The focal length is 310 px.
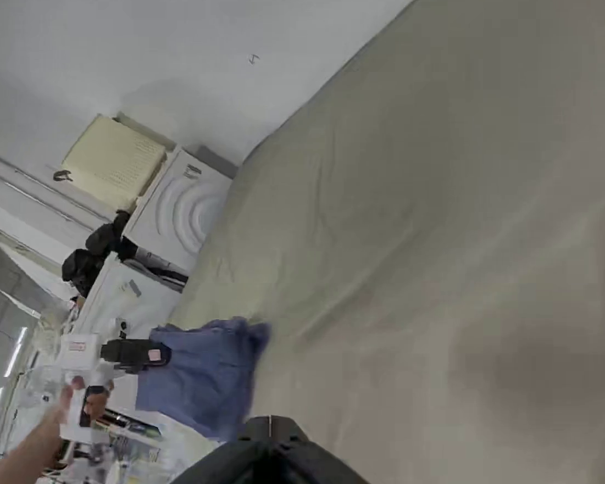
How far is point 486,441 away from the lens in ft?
0.445

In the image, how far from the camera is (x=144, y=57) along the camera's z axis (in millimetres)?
1156

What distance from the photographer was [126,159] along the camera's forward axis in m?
1.411

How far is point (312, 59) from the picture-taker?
1053 millimetres

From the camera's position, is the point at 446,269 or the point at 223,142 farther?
the point at 223,142

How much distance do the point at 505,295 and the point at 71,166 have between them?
1717 millimetres

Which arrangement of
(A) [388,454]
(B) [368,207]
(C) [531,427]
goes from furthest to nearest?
(B) [368,207]
(A) [388,454]
(C) [531,427]

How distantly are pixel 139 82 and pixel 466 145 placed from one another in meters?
1.545

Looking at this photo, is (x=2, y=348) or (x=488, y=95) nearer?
(x=488, y=95)

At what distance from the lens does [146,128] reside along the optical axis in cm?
155.2

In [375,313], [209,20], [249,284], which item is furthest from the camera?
[209,20]

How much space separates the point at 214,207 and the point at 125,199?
18.84 inches

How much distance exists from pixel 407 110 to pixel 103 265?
1.192 metres

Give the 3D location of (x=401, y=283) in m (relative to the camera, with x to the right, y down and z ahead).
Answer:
(0.087, 0.034, 0.263)

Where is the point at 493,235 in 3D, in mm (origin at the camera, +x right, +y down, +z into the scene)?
(143, -9, 208)

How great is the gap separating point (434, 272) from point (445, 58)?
35.9cm

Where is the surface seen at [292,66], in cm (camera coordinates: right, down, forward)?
(-2.4, -68.0, 109.8)

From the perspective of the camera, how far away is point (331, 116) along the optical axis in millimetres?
725

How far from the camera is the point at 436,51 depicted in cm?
43.5

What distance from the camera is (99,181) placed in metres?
1.321

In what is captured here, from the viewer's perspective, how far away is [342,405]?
242 mm

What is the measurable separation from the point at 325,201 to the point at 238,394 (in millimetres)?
307

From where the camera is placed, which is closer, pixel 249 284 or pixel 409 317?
pixel 409 317
